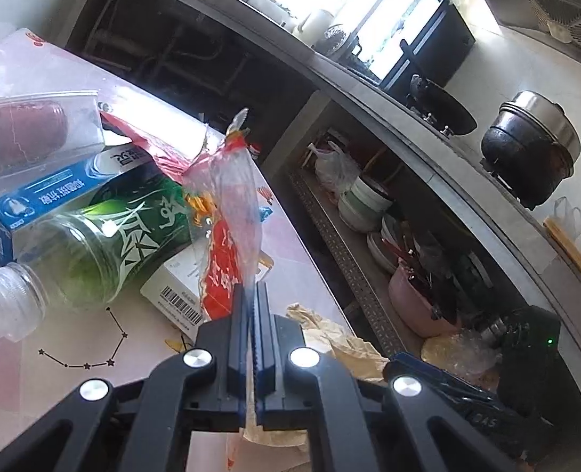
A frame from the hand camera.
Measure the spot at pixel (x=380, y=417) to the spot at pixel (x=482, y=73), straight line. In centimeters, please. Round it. 162
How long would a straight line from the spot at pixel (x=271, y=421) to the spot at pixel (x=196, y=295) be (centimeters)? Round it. 18
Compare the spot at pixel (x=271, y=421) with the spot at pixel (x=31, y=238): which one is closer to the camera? spot at pixel (x=271, y=421)
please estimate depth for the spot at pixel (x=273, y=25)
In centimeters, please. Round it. 108
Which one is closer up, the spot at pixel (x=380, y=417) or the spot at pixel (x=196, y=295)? spot at pixel (x=380, y=417)
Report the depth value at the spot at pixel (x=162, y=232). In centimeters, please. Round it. 23
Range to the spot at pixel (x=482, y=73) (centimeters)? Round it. 119
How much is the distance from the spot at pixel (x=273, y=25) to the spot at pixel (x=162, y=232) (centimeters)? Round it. 118
